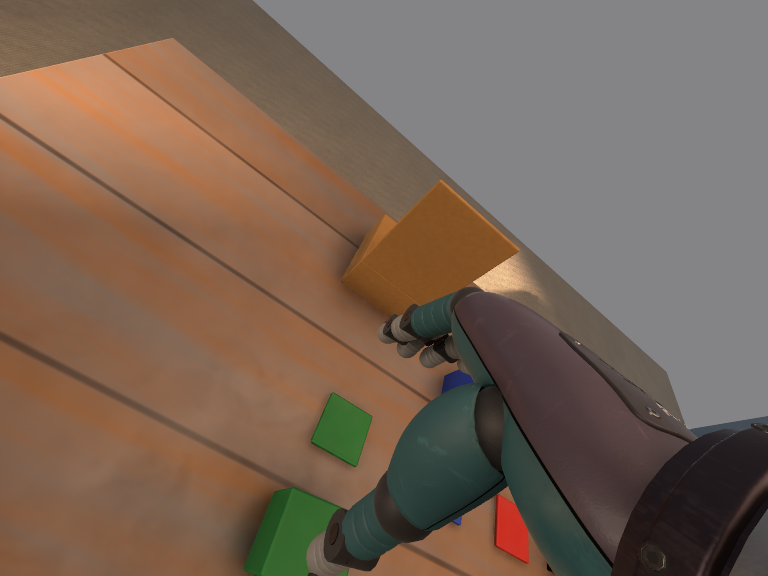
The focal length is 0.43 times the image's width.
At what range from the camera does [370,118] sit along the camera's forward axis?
2329 mm

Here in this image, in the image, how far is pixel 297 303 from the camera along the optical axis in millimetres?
363

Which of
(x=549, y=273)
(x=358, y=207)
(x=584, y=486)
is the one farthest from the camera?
(x=549, y=273)

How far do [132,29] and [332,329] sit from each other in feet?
6.235

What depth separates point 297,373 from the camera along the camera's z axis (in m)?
0.325

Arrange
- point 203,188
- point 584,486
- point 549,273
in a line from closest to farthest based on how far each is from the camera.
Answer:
1. point 584,486
2. point 203,188
3. point 549,273

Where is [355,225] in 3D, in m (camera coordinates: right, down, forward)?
(-0.040, -0.087, 0.478)

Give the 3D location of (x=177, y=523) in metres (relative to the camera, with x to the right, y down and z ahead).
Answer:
(-0.137, 0.156, 0.227)

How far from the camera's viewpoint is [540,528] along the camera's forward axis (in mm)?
70

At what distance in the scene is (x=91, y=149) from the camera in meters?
0.315

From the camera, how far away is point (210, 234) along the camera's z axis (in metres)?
0.343

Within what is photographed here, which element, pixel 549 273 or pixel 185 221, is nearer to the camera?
pixel 185 221

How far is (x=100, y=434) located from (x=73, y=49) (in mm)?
1713

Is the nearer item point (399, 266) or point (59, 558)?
point (59, 558)

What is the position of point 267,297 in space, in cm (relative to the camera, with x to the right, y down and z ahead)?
(-11.7, 1.0, 34.6)

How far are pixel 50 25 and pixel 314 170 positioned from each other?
1576mm

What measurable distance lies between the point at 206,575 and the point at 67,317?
0.661ft

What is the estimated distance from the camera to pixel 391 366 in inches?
15.53

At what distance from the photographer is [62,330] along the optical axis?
9.49 inches

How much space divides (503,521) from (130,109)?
592mm

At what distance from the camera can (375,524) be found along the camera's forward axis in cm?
11.3

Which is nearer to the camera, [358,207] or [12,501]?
[12,501]
